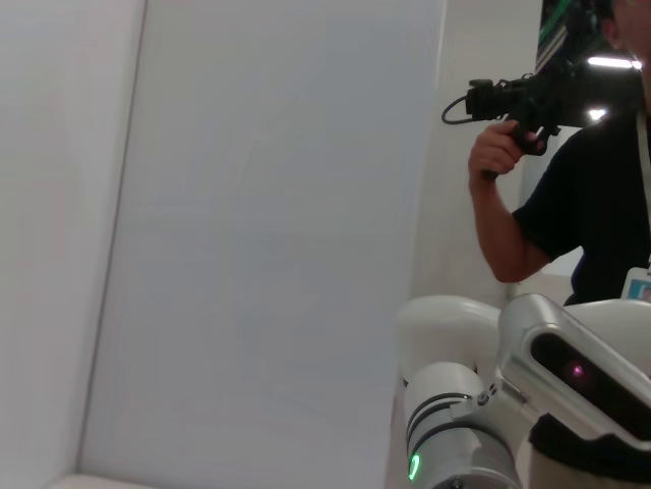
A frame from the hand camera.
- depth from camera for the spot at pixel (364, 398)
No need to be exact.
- 78 cm.
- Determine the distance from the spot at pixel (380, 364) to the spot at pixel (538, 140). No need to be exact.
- 36 cm.
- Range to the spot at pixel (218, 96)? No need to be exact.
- 81 cm.
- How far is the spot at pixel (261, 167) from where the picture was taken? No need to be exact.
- 80 cm.
